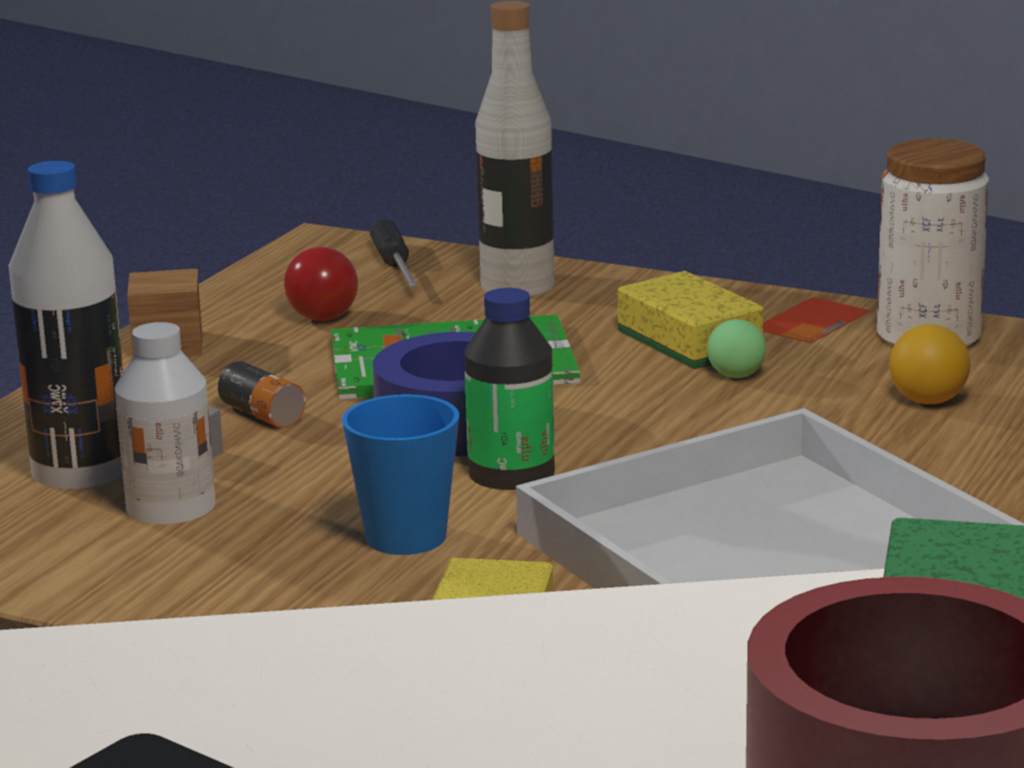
Can you measure the cube at <168, 304> to the ball at <736, 348>? Measure in cm. Round it.
43
The card at <812, 319> is how far from the camera? Measure in cm. Round it.
189
depth of the battery at <261, 394>
Measure in cm. Round it.
171
How far from the camera would you say the cube at <168, 304> is? Measure in cm. Round it.
184
How far away does the spot at <62, 199> sit from the point where this was shot? Measure in cm. Round it.
158
please estimate depth for the ball at <736, 348>
Measure in cm. Round it.
176
